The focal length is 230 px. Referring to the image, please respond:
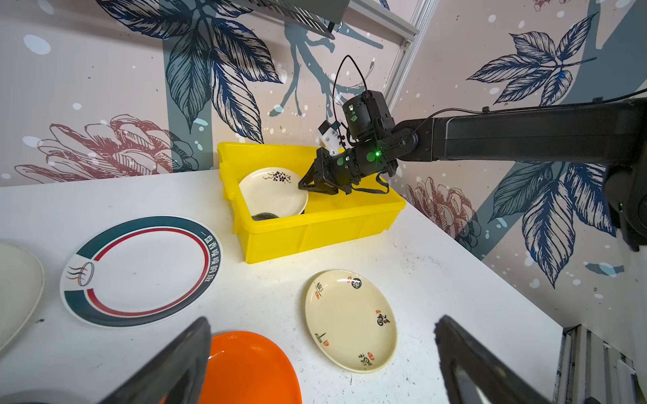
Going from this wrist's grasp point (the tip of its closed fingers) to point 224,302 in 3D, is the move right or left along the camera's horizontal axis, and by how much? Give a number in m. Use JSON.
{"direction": "left", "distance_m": 0.139}

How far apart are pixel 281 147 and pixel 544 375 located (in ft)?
2.116

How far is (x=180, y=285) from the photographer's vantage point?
323 mm

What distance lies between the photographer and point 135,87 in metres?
0.411

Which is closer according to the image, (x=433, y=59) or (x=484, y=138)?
(x=484, y=138)

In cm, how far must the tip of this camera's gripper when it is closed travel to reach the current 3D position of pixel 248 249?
29.0

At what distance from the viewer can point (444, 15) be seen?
64.1 centimetres

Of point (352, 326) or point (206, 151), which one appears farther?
point (206, 151)

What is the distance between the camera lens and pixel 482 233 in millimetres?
655

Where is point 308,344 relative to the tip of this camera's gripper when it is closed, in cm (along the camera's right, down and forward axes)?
(-1.9, 14.3, 22.5)

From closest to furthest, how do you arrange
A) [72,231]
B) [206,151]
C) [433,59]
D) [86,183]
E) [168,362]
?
[168,362] → [72,231] → [86,183] → [206,151] → [433,59]

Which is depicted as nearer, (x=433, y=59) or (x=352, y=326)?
(x=352, y=326)

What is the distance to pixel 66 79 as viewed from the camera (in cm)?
35.6

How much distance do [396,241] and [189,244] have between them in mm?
444

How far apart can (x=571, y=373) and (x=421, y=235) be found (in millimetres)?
351

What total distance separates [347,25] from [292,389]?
2.339ft

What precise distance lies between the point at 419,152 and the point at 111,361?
1.443ft

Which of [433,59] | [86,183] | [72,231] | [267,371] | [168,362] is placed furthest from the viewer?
[433,59]

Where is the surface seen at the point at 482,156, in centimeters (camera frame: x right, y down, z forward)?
(20.3, -4.8, 28.8)

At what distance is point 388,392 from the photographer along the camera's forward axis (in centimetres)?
30.4

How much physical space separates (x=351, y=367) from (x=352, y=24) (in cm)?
70.0

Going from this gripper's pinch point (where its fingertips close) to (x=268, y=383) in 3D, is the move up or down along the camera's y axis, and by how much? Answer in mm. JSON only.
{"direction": "down", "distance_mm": 154}

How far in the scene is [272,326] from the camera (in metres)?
0.324

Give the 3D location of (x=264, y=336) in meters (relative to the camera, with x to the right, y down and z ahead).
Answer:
(-0.078, 0.177, 0.310)

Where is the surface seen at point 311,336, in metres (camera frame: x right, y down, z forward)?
(-0.016, 0.189, 0.329)

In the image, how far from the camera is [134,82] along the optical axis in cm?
40.7

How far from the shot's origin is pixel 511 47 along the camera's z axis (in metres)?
0.540
